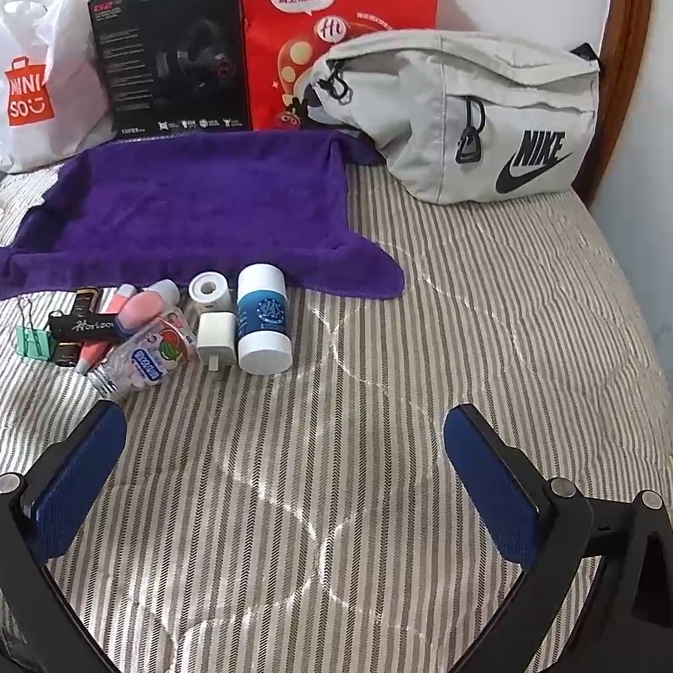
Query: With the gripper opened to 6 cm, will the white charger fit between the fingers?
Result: yes
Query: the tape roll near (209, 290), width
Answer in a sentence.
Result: The tape roll near (209, 290) has a width of 2.9 cm.
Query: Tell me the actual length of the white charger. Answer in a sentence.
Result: The longest measurement of the white charger is around 4.1 cm.
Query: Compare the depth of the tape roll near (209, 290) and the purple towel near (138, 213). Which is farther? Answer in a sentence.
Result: In this photo, of the tape roll near (209, 290) and the purple towel near (138, 213), the more distant one is the purple towel.
